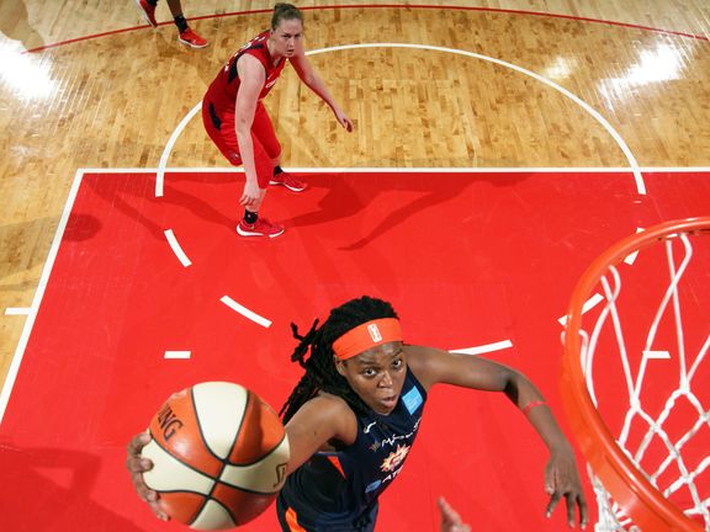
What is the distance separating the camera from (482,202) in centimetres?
604

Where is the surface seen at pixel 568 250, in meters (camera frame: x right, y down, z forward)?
(1.55, -0.11, 5.66)

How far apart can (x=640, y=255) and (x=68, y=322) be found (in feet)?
13.1

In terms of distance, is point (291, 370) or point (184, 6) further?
point (184, 6)

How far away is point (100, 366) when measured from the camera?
16.0 ft

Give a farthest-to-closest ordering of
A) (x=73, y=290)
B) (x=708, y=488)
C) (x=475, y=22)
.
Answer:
(x=475, y=22) → (x=73, y=290) → (x=708, y=488)

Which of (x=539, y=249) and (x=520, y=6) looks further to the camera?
(x=520, y=6)

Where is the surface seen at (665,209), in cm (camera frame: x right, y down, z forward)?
(237, -43, 600)

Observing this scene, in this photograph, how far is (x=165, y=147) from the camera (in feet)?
21.4

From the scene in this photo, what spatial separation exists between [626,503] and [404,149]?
4.47 meters

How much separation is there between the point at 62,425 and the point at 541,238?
3.52 metres

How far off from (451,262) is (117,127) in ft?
10.6

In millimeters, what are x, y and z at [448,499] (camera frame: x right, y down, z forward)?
(506, 1272, 4242)

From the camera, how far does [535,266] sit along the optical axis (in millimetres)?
5537

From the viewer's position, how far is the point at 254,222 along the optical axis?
5.65 m

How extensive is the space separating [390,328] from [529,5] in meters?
6.71

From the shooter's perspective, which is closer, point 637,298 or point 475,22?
point 637,298

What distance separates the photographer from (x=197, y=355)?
16.2 ft

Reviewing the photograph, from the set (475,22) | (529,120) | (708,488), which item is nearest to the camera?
(708,488)

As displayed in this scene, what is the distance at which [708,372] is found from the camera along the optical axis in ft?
16.0

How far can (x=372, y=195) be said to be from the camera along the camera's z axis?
609cm

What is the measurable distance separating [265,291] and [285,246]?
1.54 ft

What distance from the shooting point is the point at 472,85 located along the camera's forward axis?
731cm
